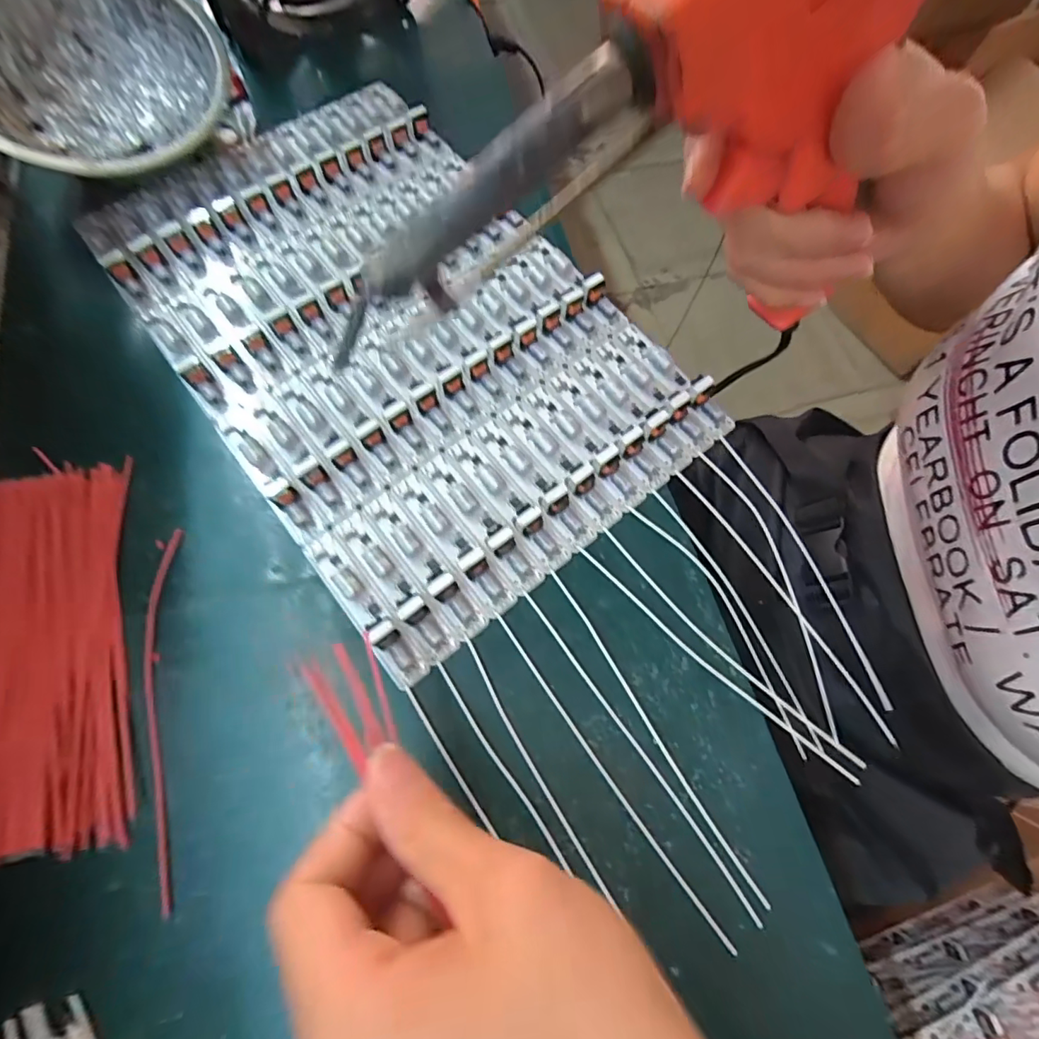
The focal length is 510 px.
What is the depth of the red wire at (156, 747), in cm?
20.0
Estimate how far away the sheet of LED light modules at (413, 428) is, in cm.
25.5
